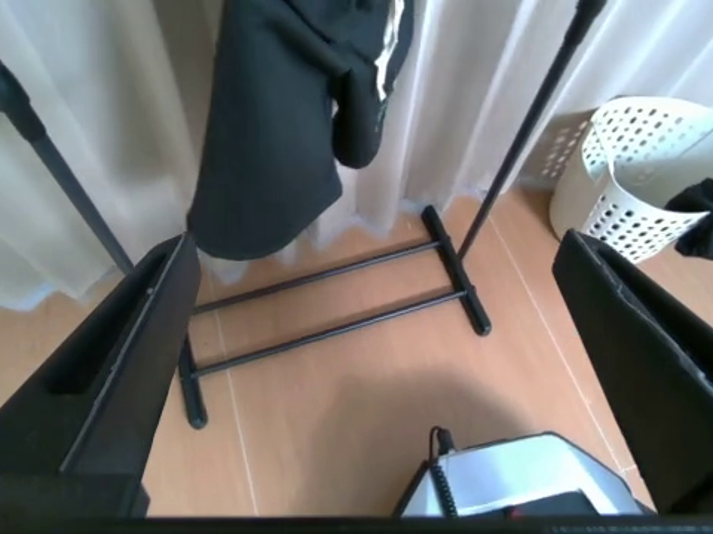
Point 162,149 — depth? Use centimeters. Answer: 99.3 cm
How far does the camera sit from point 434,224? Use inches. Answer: 56.8 in
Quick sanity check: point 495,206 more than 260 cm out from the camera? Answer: Nope
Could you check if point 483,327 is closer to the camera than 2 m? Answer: Yep
